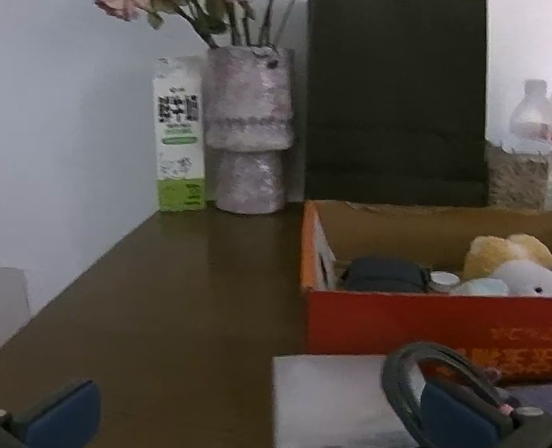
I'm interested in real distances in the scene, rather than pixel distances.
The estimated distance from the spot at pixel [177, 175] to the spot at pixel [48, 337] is 15.8 in.
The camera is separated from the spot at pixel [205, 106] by 28.4 in.
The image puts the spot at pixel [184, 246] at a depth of 23.7 in.
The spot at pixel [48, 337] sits 15.0 in from the camera.
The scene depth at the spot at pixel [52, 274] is 36.8 in.
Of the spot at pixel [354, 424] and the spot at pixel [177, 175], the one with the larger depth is the spot at pixel [177, 175].
